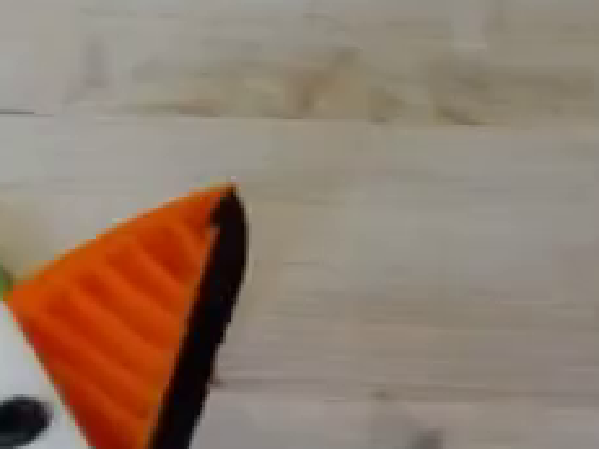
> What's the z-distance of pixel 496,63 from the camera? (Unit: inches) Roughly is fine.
Around 18 inches.
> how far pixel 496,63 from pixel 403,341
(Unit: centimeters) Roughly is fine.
My estimate is 15 centimeters.
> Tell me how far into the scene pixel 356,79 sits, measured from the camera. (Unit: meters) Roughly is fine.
About 0.47 meters.
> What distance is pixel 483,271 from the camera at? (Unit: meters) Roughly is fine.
It's roughly 0.42 meters from the lens.
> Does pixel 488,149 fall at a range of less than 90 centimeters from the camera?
yes
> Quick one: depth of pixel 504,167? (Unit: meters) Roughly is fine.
It's roughly 0.44 meters from the lens.
